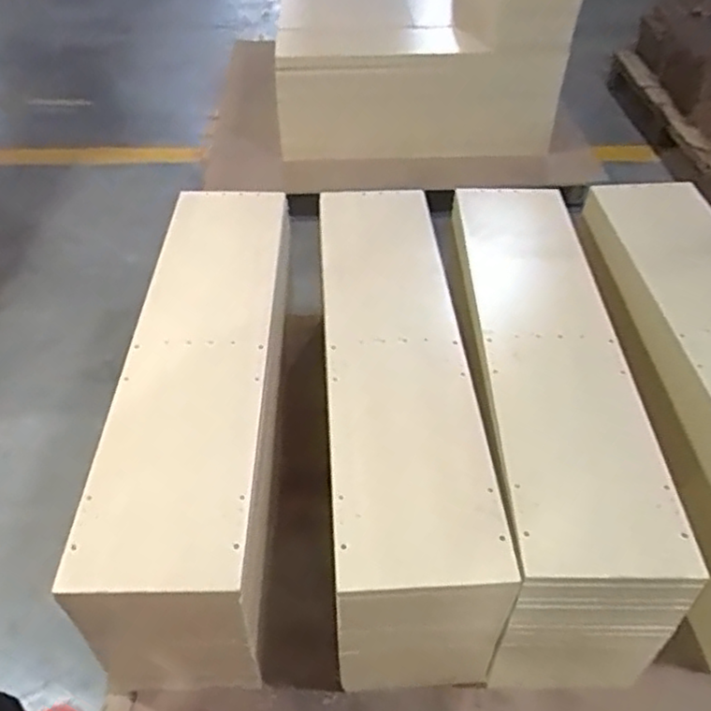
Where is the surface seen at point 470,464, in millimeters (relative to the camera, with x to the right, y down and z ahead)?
(142, 135, 818)

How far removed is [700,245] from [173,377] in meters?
0.91

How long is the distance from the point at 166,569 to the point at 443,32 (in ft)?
5.78

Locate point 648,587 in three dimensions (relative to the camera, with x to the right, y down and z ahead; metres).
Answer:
(0.318, 0.251, 0.712)

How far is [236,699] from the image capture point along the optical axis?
35.35 inches

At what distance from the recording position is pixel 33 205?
2092mm

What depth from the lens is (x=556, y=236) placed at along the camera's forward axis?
114.0 cm

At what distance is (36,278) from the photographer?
185.4cm

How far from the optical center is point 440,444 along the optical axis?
84.5 centimetres

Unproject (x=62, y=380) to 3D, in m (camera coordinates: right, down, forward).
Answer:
(-0.718, 0.061, 1.623)

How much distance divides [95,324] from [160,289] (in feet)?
2.44

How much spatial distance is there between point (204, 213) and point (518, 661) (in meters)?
0.91

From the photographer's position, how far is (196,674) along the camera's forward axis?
876 mm

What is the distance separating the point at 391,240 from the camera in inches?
46.64

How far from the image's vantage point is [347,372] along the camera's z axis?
3.060 feet

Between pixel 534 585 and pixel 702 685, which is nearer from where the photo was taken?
pixel 534 585

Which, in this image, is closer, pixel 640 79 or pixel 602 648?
pixel 602 648

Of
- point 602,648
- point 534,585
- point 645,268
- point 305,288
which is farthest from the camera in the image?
point 305,288

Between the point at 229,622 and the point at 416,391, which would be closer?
the point at 229,622

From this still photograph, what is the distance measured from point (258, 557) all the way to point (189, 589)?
173 millimetres

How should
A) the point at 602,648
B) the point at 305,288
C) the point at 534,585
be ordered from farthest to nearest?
the point at 305,288
the point at 602,648
the point at 534,585

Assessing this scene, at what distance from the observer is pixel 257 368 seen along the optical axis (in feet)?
3.08

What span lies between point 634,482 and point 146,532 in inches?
23.30
